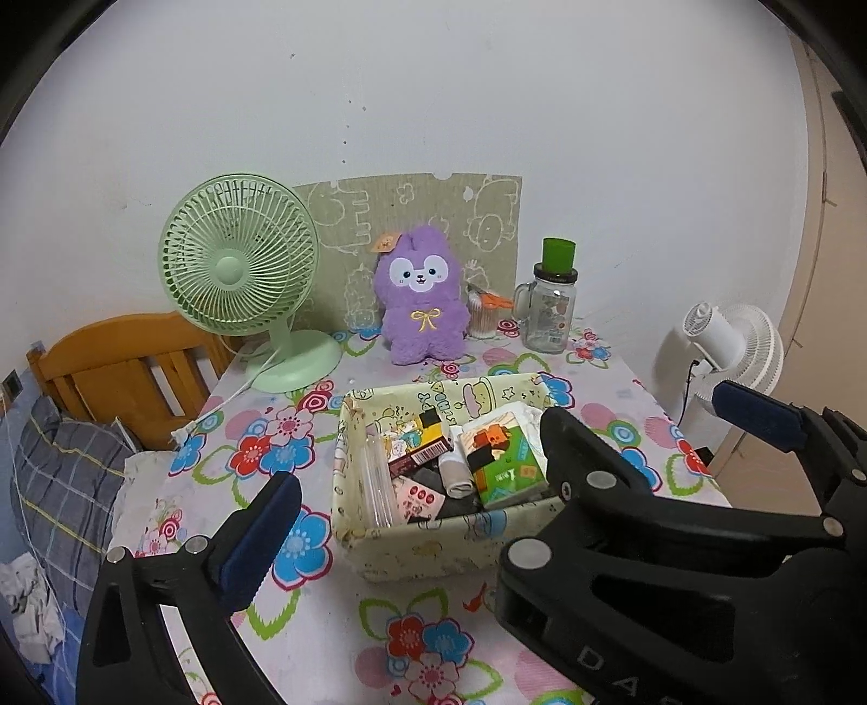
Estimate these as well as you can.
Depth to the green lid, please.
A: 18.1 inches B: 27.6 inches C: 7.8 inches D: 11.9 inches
A

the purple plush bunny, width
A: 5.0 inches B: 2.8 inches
A

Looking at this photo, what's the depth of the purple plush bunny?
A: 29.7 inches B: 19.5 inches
B

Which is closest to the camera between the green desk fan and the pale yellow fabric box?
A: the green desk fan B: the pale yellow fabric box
B

